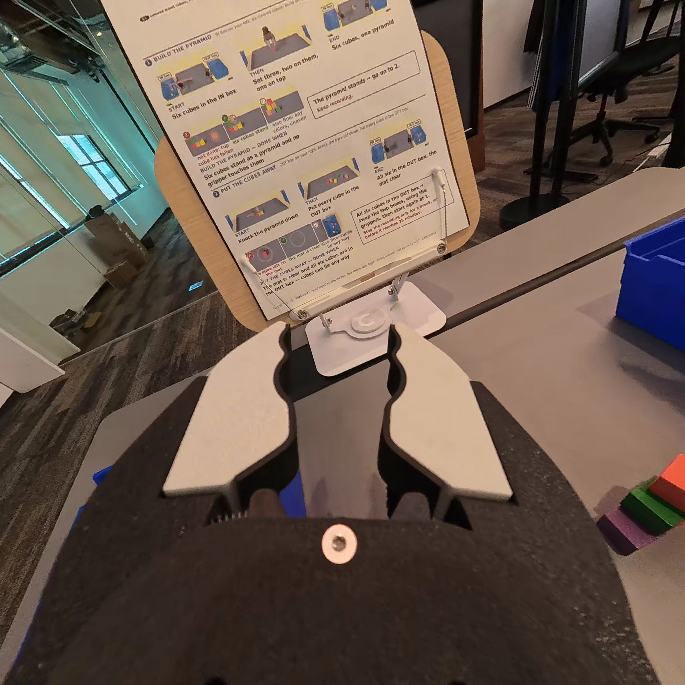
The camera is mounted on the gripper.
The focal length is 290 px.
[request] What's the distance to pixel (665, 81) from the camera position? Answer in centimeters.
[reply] 281.0 centimeters
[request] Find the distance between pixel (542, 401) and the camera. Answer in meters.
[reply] 0.325 meters
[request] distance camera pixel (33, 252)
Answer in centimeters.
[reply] 336.0 centimeters
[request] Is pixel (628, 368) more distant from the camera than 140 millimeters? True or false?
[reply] true
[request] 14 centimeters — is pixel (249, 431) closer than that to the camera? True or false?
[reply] true
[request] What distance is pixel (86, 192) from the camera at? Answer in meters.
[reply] 4.878 meters
